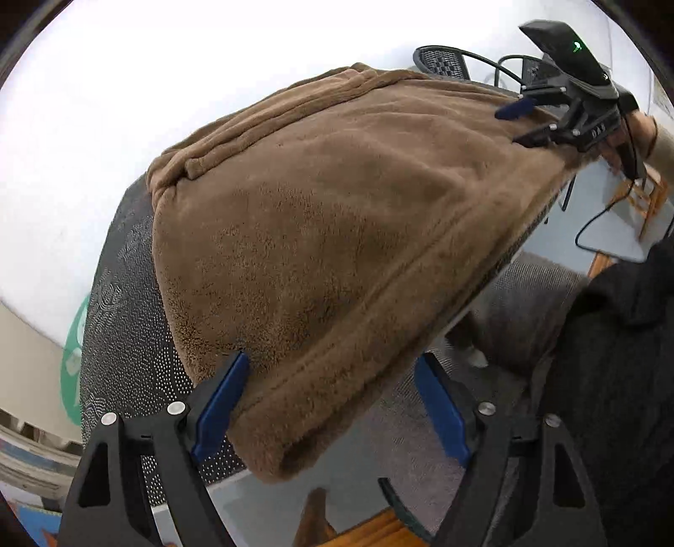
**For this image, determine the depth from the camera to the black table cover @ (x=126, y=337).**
That's 16.6 cm.

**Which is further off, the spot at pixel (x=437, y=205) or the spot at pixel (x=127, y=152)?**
I'd go with the spot at pixel (x=127, y=152).

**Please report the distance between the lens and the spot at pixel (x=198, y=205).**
Its depth is about 21.3 cm.

